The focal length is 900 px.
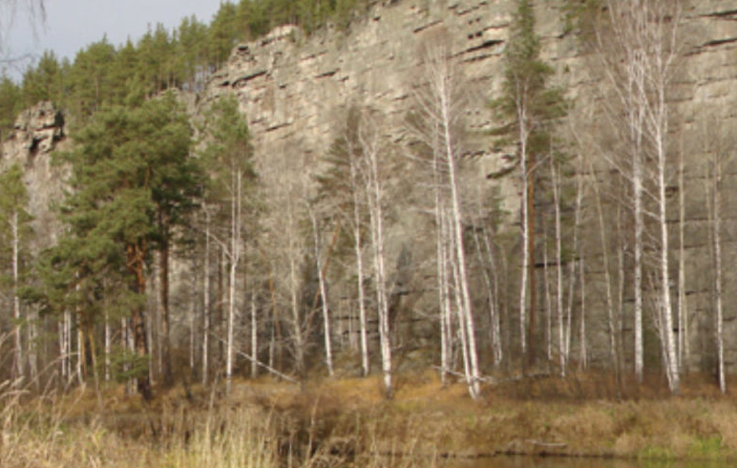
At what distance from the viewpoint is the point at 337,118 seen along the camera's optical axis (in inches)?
1778

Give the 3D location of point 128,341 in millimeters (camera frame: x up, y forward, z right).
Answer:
(-4528, 37616, -10144)

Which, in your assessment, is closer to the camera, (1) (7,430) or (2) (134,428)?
(1) (7,430)

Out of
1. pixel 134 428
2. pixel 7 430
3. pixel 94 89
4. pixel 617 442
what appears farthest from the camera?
pixel 94 89

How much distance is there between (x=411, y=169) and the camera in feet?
133

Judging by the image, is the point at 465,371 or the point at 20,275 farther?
the point at 20,275

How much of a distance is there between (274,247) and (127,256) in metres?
10.8

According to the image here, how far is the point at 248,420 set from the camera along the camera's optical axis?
911 centimetres

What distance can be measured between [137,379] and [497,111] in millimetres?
17534

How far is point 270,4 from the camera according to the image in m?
62.9

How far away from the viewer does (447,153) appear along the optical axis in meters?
28.5

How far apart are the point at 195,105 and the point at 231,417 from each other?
5612cm

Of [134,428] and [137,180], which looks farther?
[137,180]

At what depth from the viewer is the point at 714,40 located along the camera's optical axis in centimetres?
4069

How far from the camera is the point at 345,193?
37.3 m

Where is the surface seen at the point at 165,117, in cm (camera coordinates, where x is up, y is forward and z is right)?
(399, 3049, -693)

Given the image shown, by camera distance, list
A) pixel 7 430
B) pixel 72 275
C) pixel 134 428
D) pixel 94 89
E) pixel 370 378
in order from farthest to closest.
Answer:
pixel 94 89
pixel 370 378
pixel 72 275
pixel 134 428
pixel 7 430

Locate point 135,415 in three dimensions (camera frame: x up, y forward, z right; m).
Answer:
(-3.99, 19.57, -5.13)

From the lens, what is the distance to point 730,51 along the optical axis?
4027 centimetres

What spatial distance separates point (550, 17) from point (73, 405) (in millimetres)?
40905

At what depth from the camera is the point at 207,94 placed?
63.7m

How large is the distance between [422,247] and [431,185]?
43.3 ft

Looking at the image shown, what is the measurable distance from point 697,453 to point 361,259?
1970cm
